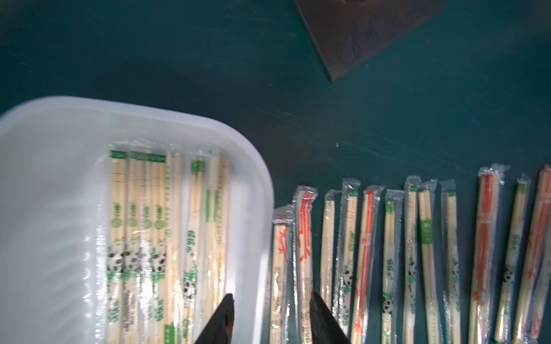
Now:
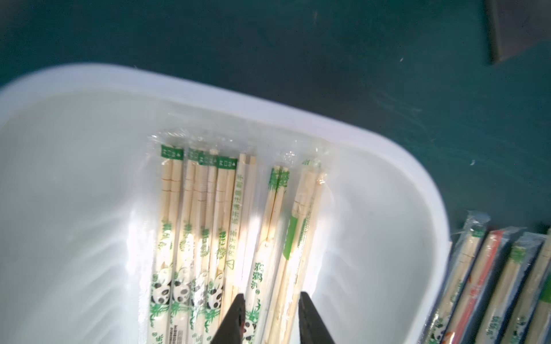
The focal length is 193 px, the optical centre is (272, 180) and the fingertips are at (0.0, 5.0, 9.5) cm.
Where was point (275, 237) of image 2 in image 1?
[200, 209]
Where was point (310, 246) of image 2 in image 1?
[228, 214]
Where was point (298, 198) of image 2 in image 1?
[211, 178]
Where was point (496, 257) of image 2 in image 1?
[376, 211]
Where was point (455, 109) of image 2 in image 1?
[315, 111]
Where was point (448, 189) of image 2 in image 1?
[324, 164]
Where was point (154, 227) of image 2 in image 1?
[107, 209]
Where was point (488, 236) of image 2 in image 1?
[363, 195]
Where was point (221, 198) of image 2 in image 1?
[156, 183]
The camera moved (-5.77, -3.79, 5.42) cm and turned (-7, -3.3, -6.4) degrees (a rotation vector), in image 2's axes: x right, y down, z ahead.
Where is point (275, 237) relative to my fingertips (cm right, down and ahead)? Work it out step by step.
Same point in image 1: (200, 209)
Lens distortion: small
Without the rotation = (200, 209) rotated by (7, 3.3, 6.4) degrees = (212, 178)
Disparity in x = 212 - 275 = -63 px
Pixels from centre = 212 - 272 = -60 px
Depth = (focal length * move right - pixels from centre * move ahead) / disparity = (193 * (-5.77) - (-60) * 5.42) / (-63) = (-1113.61 - (-325.2)) / (-63) = -788.41 / (-63) = 12.5 cm
Right of the camera: about 0.2 cm
Down from the camera: about 3.4 cm
Offset = (right, down, depth) - fingertips = (0.2, 3.4, 12.5) - (0.0, 5.0, 9.5) = (0.2, -1.6, 3.0) cm
Is that point where the fingertips would close? no
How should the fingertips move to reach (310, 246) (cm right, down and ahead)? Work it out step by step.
Same point in image 1: (228, 214)
Lens distortion: small
Without the rotation = (228, 214) rotated by (7, 3.3, 6.4) degrees = (238, 186)
Disparity in x = 238 - 310 = -72 px
Pixels from centre = 238 - 272 = -34 px
Depth = (focal length * move right - pixels from centre * move ahead) / disparity = (193 * (-5.77) - (-34) * 5.42) / (-72) = (-1113.61 - (-184.28)) / (-72) = -929.33 / (-72) = 12.9 cm
Right of the camera: about 2.6 cm
Down from the camera: about 4.2 cm
Offset = (right, down, depth) - fingertips = (2.6, 4.2, 12.9) - (0.0, 5.0, 9.5) = (2.6, -0.8, 3.4) cm
Is that point where the fingertips would close? no
